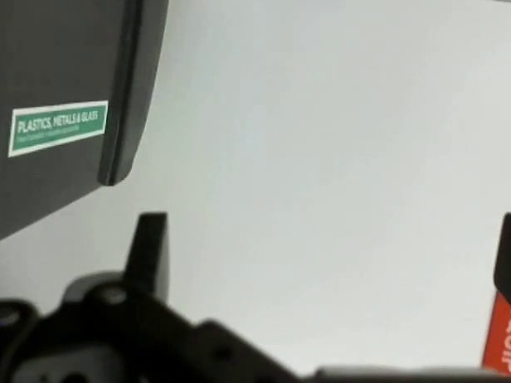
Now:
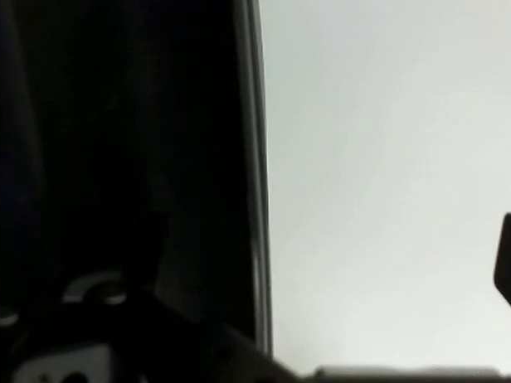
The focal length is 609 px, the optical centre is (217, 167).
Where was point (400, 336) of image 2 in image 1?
hidden
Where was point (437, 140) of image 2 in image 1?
[305, 179]
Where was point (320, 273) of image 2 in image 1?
[184, 267]
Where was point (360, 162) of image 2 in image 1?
[239, 179]
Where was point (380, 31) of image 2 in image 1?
[279, 76]
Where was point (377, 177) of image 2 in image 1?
[250, 197]
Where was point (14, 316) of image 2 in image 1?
on the gripper
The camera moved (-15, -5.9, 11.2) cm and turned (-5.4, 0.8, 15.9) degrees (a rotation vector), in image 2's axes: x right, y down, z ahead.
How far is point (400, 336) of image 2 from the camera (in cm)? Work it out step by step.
In image 1: hidden, so can't triangulate
Depth by eye ≈ 73.2 cm
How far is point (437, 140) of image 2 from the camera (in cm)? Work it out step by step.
In image 1: (305, 179)
Lens distortion: small
Without the rotation = (305, 179) rotated by (5.4, -0.8, -15.9) degrees = (289, 99)
Shift in x = 289 - 437 = -148 px
Pixels from centre = 289 - 217 = 72 px
Depth = (focal length · move right - pixels from centre · move ahead) / shift = (609 · (-15) - 72 · 11.2) / (-148) = (-9135 - 806.4) / (-148) = -9941.4 / (-148) = 67.2 cm
